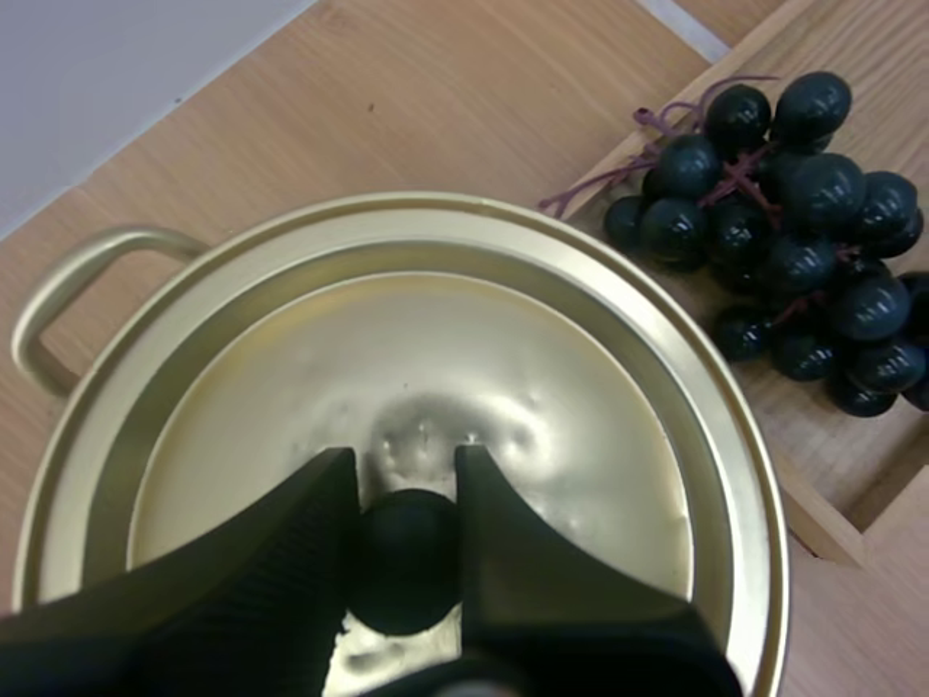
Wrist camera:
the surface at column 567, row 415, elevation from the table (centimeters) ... 7
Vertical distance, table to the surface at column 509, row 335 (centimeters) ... 7
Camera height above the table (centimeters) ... 22
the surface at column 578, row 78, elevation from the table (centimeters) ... 0
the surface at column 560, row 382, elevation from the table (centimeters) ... 7
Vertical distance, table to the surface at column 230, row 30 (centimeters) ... 0
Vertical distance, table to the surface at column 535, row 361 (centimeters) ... 7
